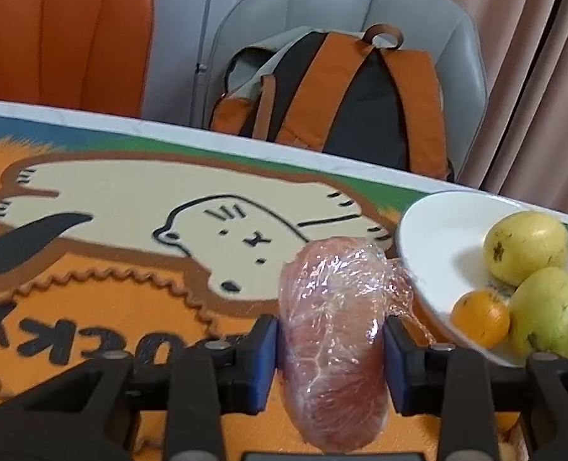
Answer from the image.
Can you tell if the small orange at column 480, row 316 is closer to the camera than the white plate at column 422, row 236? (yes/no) Yes
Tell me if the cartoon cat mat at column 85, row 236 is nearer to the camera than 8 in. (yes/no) No
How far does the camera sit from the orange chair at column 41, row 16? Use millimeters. ~774 mm
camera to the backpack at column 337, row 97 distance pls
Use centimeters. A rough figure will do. ~66 cm
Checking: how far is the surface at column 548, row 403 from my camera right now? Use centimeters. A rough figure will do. ~7 cm
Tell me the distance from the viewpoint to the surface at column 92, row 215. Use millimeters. ~326 mm
